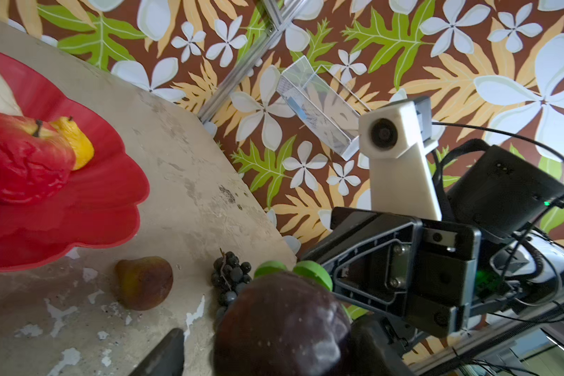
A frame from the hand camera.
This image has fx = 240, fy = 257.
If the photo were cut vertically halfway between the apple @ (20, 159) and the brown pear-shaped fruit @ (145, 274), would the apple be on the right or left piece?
left
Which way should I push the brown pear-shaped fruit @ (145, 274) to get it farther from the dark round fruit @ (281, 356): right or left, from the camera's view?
left
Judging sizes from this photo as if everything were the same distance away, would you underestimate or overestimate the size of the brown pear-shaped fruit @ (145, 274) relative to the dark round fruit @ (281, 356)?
underestimate
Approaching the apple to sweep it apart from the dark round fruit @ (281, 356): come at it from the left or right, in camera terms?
right
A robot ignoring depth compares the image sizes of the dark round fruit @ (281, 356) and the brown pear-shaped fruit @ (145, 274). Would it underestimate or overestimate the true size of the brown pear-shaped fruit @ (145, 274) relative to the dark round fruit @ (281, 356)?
underestimate
